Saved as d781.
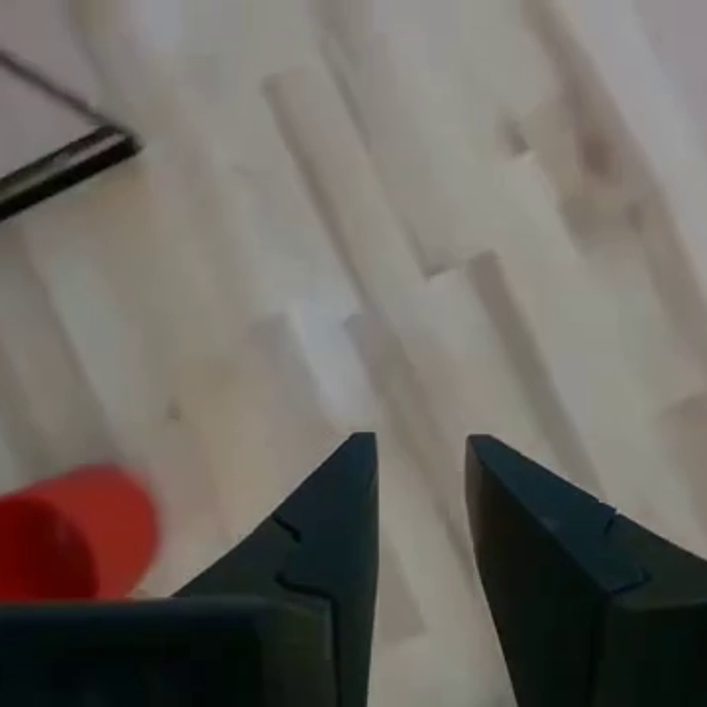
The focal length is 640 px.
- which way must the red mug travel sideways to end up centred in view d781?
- right
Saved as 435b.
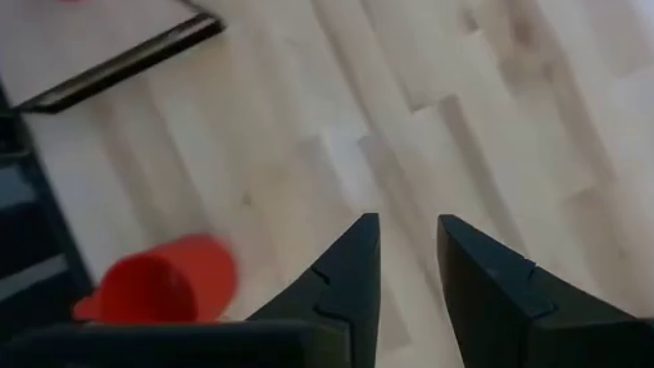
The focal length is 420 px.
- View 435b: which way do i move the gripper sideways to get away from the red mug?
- right
